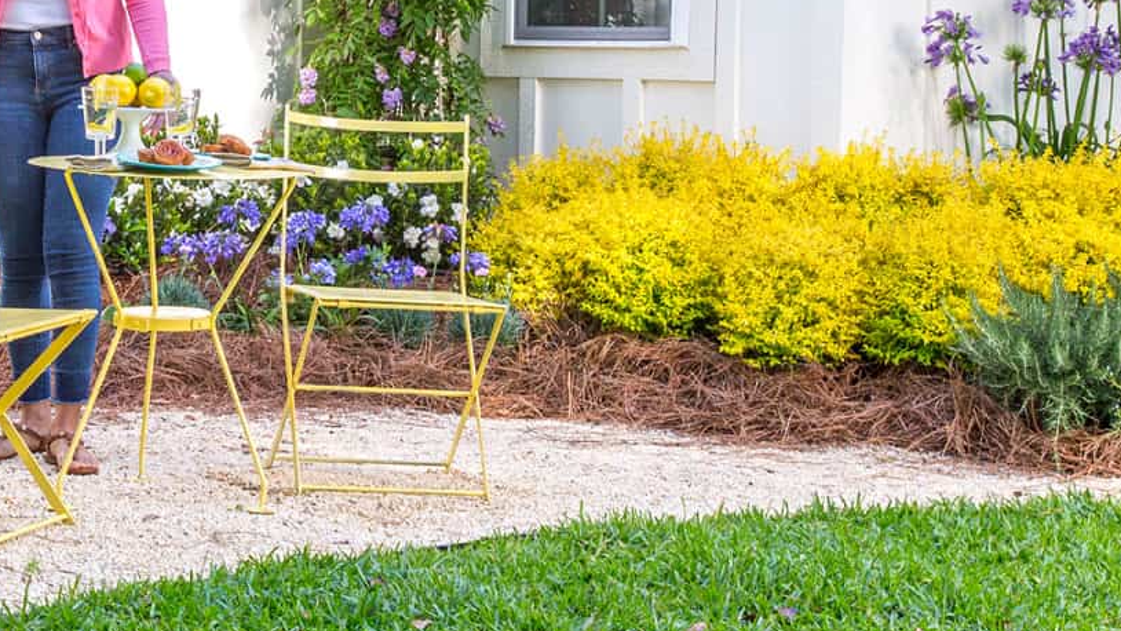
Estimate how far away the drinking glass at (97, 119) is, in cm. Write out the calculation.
Edges: (98, 81), (98, 156)
Actual span ≈ 15.7 cm
Span in the image = 156 - 81 = 75 px
Focal length ≈ 2050 px
Depth = focal length * actual span / span in the image = 2050 * 15.7 / 75 = 429.1 cm
